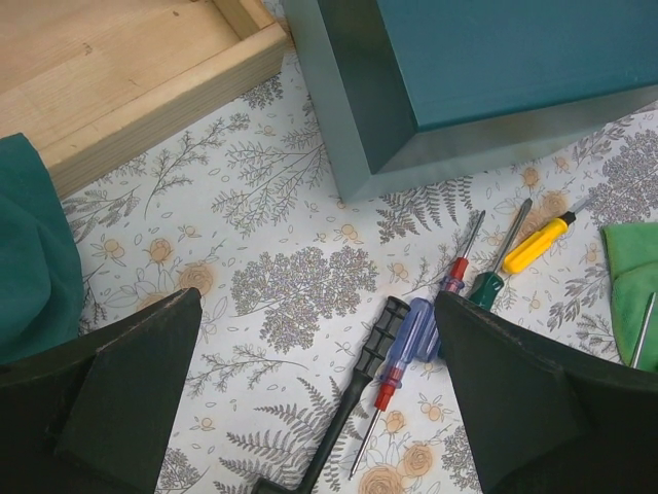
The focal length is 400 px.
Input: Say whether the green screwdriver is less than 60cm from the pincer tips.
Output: Yes
